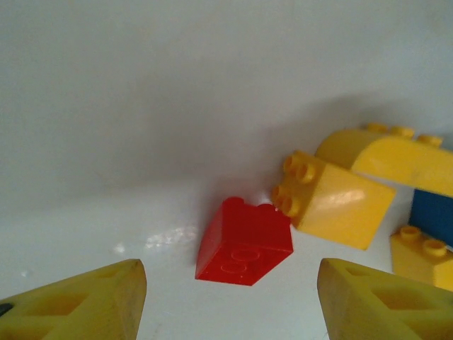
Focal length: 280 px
To put the yellow sloped brick seen at (333, 202) dead centre, is aiming the camera a bit more to the right the correct fix?
Yes
If this photo were rotated 90 degrees clockwise, would the yellow sloped brick seen at (333, 202) end up nearer the bottom or top?
Bottom
